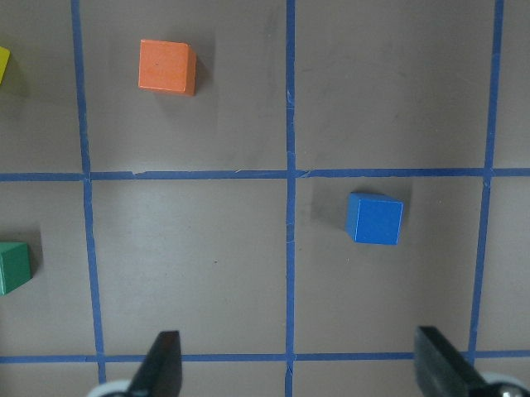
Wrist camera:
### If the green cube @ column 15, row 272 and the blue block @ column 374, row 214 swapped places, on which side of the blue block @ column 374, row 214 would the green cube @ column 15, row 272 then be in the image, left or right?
Right

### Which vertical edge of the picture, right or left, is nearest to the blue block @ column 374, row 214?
Right

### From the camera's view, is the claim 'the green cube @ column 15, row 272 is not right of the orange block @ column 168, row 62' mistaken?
No

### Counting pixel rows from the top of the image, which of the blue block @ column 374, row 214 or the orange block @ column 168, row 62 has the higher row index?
The blue block

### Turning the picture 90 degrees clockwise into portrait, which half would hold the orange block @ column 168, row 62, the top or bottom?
Top

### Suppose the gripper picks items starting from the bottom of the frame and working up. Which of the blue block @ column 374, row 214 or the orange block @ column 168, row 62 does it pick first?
The blue block

